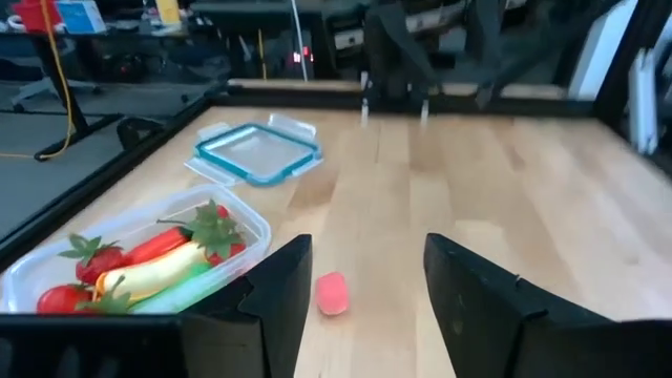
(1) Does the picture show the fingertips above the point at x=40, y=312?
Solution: Yes.
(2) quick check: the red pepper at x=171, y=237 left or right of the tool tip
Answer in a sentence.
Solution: Pretty sure it's left.
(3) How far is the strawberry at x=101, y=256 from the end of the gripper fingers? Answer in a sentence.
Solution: I'd put it at 251 mm.
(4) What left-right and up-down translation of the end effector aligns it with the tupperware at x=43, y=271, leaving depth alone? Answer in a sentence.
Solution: Adjust 237 mm left and 89 mm down.
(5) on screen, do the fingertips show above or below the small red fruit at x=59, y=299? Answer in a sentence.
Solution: The fingertips appear above the small red fruit at x=59, y=299 in the frame.
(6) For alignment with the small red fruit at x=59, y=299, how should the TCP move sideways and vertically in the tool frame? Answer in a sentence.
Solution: Adjust 206 mm left and 95 mm down.
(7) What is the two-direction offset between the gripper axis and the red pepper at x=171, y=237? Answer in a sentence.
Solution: Go 160 mm left and 86 mm down.
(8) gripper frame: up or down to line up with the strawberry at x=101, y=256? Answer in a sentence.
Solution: Move the gripper down.
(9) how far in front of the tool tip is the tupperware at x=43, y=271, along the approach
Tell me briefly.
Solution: 124 mm forward.
